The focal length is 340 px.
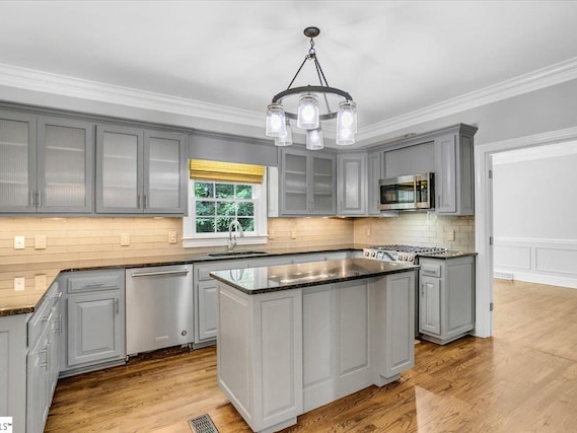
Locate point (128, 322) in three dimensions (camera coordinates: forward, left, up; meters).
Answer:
(3.05, 1.46, -0.97)

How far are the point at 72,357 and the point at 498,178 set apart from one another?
25.9ft

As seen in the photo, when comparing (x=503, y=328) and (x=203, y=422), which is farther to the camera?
(x=503, y=328)

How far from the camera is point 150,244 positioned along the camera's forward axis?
369cm

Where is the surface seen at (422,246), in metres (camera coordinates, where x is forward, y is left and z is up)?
(4.39, -1.74, -0.40)

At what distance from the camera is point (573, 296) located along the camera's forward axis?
5416 millimetres

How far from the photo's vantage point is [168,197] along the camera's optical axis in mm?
3547

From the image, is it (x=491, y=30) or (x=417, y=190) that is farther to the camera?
(x=417, y=190)

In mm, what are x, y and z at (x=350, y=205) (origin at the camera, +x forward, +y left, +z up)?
(4836, -889, 160)

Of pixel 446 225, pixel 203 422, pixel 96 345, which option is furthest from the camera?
pixel 446 225

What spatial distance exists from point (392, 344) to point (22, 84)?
3926mm

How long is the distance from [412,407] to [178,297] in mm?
2223

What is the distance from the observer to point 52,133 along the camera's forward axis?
2.99 m

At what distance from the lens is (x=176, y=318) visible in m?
3.30

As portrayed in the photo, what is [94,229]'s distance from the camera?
11.2 ft

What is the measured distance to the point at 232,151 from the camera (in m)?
4.04

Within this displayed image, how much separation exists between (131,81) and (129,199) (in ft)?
3.78

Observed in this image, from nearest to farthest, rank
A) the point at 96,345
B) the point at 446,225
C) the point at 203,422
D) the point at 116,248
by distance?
the point at 203,422
the point at 96,345
the point at 116,248
the point at 446,225

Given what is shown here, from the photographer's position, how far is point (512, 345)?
11.3 feet

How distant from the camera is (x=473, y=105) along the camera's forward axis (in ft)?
12.4

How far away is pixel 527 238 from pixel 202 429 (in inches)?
278

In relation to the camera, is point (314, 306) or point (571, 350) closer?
point (314, 306)

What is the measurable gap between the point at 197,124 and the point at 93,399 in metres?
2.87
